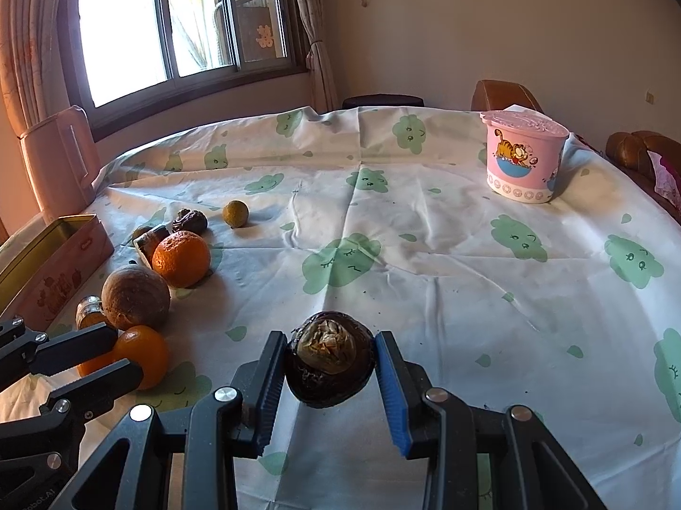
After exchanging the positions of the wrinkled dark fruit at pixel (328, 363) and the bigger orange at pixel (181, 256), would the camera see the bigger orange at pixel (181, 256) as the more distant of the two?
No
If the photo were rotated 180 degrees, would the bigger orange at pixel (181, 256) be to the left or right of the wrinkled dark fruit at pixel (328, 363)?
Right
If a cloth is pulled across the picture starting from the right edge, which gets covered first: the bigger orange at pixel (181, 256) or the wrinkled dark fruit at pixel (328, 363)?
The wrinkled dark fruit
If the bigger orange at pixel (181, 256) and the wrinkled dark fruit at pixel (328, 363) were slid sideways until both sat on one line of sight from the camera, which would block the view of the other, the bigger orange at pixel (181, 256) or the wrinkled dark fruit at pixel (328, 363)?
The wrinkled dark fruit
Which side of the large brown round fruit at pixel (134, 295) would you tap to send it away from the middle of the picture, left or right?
Right
